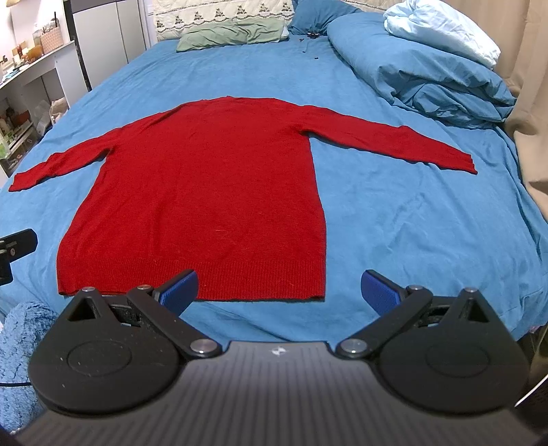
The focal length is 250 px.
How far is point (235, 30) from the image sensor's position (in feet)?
3.629

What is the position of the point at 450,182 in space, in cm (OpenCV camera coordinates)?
(35.0, -7.3, 41.5)

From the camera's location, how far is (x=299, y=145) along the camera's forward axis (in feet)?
1.651

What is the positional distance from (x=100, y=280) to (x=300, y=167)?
39.0 cm

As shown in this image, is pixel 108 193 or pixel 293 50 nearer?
pixel 108 193

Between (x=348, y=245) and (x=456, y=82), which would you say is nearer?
(x=348, y=245)

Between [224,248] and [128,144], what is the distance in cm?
41.3

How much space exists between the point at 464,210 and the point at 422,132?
0.272 meters

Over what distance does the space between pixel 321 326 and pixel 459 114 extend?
28.01 inches

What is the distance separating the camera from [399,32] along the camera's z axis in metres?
0.545

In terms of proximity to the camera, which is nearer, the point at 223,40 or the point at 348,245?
the point at 348,245

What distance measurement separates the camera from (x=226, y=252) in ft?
1.112

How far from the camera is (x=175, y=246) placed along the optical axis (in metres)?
0.343

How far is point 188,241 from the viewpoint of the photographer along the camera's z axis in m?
0.349

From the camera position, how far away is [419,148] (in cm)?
48.5

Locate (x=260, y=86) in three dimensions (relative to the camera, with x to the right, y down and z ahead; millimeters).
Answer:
(-49, -426, 741)

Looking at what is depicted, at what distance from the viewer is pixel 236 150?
49.3 cm
